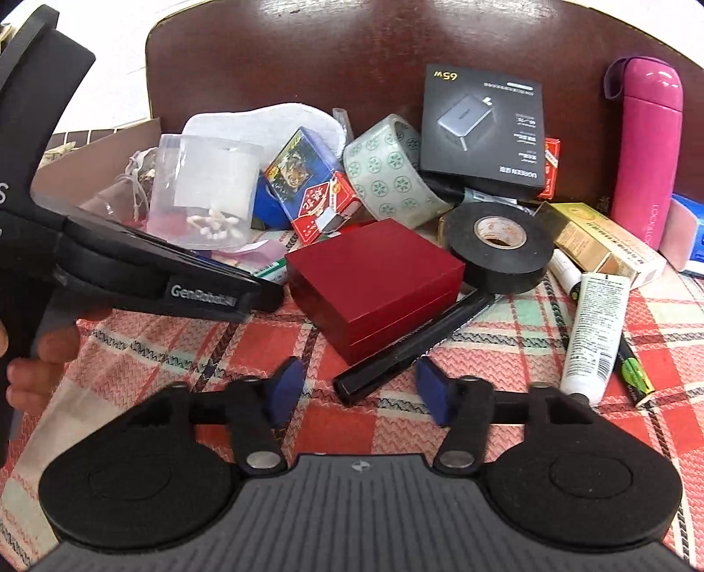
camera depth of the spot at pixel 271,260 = 231 mm
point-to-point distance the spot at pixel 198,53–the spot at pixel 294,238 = 255 mm
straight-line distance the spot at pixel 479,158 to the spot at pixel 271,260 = 171 mm
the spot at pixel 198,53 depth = 268 mm
